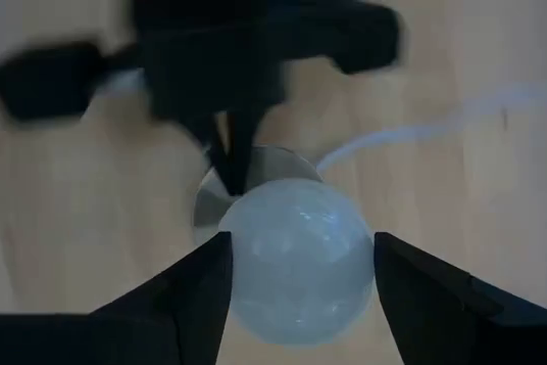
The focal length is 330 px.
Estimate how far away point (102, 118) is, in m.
0.23
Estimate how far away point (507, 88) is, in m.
0.26
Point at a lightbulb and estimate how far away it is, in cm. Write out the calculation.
Pixel: (302, 238)
Endpoints: (288, 178), (312, 343)
Apparent size = √((312 − 288)² + (343 − 178)²) = 167 px
Actual size ≈ 5.5 cm
Distance from the camera = focal length × actual size / apparent size = 330 × 5.5 / 167 = 10.9 cm
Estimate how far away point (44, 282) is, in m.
0.24
